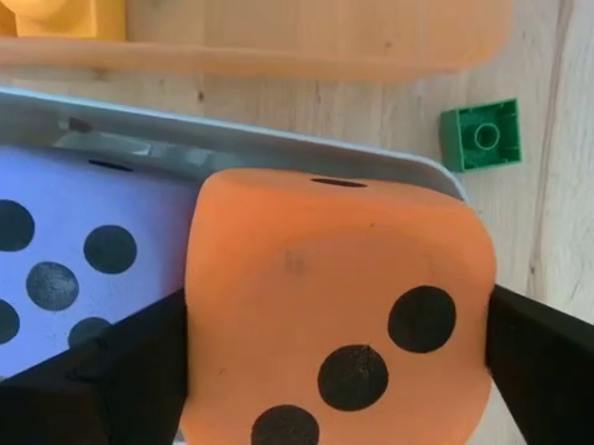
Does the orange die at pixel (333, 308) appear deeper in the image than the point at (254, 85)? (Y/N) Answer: N
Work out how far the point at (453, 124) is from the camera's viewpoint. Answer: 7.9 inches
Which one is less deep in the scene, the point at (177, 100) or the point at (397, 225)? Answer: the point at (397, 225)
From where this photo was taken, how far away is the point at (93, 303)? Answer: 4.8 inches
